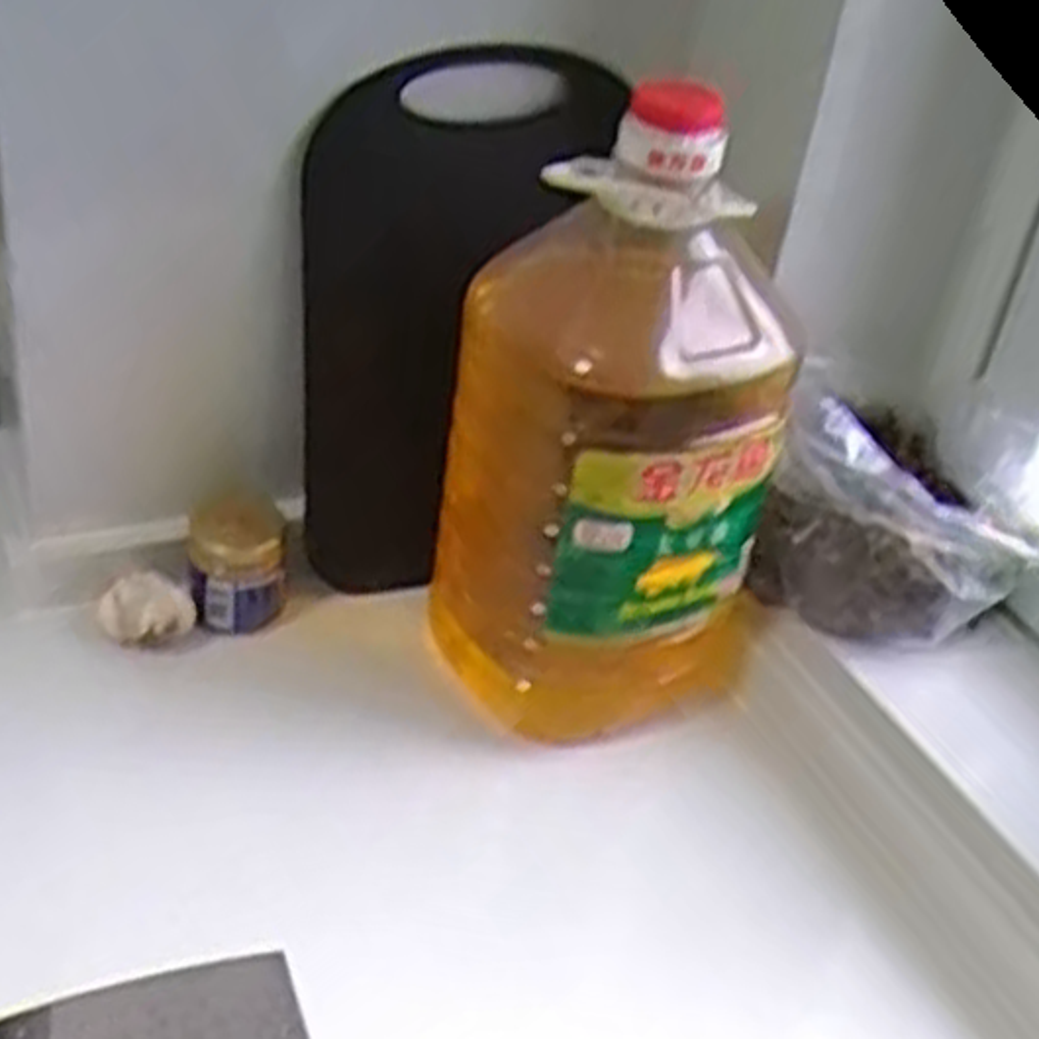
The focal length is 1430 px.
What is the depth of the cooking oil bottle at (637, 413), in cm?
74.6
